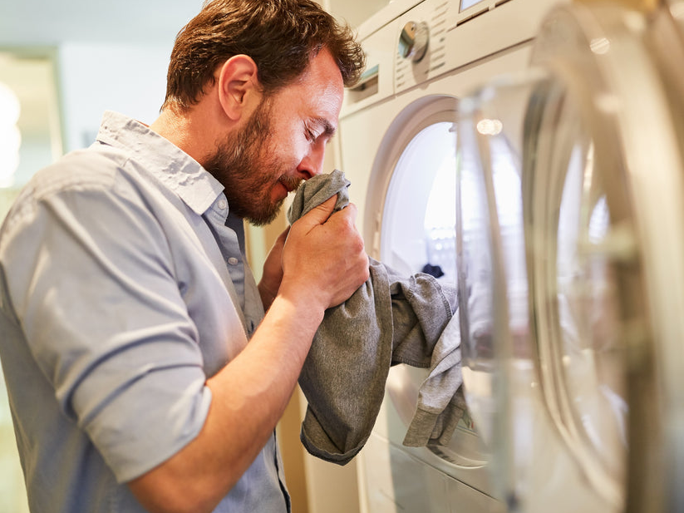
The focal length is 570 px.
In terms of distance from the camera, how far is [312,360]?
82 centimetres

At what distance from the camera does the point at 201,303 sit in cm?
66

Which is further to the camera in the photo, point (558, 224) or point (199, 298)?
point (199, 298)

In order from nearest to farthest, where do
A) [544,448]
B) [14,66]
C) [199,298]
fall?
[544,448] → [199,298] → [14,66]

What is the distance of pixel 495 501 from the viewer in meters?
0.86

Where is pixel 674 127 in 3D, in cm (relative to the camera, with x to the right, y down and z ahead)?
(19, -7, 32)

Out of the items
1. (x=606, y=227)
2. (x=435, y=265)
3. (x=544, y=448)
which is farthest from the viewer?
(x=435, y=265)

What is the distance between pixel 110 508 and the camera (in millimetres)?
630

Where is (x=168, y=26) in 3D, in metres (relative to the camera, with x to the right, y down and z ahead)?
(-0.97, -1.28, 3.17)

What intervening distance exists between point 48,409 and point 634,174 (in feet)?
2.12

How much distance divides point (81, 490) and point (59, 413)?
0.31 ft

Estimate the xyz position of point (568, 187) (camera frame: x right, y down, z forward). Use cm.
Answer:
(21, -6, 51)

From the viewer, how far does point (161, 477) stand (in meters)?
0.52

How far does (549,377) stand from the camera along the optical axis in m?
0.53

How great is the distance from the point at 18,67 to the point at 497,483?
4.23 m

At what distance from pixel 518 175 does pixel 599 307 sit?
149 mm

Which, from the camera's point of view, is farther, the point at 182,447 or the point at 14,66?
the point at 14,66

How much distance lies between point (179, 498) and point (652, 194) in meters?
0.46

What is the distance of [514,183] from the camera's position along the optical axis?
517 millimetres

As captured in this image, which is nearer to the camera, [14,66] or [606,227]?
[606,227]

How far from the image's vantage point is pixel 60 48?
3117mm

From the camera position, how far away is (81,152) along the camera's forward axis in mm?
640

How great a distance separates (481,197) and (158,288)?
1.07 feet
